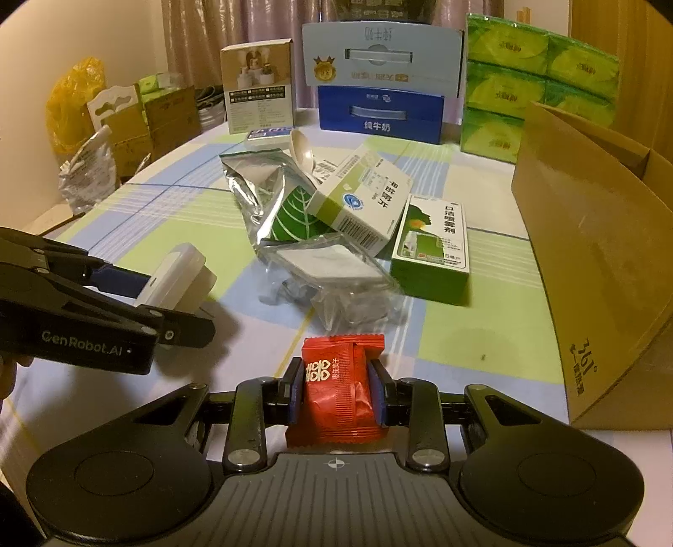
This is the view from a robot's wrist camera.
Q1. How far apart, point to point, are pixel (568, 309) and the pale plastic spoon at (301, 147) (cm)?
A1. It's about 31.2 cm.

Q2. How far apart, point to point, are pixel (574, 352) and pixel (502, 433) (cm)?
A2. It's about 15.2 cm.

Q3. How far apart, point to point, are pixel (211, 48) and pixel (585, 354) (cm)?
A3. It's about 201.2 cm.

